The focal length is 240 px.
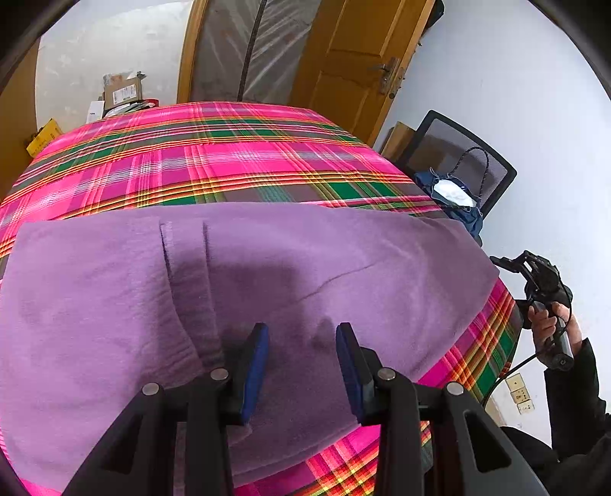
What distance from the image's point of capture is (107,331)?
96 mm

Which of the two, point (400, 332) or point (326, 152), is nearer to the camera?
point (400, 332)

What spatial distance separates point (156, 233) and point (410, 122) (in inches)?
47.83

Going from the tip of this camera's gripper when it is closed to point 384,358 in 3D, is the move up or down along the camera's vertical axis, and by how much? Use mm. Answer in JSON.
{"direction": "down", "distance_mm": 28}

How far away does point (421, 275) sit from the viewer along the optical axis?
20.4cm

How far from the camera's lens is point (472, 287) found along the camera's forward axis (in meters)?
0.23

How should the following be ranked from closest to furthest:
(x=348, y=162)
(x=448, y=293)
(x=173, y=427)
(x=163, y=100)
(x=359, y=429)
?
(x=173, y=427) → (x=359, y=429) → (x=448, y=293) → (x=348, y=162) → (x=163, y=100)

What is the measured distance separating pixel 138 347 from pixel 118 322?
22mm

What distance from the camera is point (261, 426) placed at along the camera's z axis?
3.95 inches

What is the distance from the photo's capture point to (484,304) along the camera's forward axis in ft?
0.72

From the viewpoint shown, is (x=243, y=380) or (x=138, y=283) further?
(x=138, y=283)

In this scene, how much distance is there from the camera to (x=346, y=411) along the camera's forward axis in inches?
4.61

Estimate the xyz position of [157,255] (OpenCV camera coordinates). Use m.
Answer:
(-0.093, -0.008, 0.130)

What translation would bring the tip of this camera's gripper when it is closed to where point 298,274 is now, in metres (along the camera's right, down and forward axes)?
(-0.003, -0.030, 0.035)

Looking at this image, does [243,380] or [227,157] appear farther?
[227,157]

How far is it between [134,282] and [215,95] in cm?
168.3

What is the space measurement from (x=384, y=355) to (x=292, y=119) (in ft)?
1.72

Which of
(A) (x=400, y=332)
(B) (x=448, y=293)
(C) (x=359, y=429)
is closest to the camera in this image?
(C) (x=359, y=429)

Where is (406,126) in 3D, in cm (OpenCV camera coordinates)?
(49.8, -68.2, 90.0)

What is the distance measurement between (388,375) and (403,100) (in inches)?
51.06

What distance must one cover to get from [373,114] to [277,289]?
947mm

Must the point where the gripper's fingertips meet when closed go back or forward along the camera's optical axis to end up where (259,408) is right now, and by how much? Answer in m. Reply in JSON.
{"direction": "back", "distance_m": 0.024}

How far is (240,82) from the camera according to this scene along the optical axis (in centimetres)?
119.9

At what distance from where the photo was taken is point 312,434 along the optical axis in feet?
0.34

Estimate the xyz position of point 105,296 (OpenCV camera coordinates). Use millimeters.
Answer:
(-123, 18, 106)

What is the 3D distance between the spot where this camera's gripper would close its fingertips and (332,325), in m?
0.03

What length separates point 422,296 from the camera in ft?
0.62
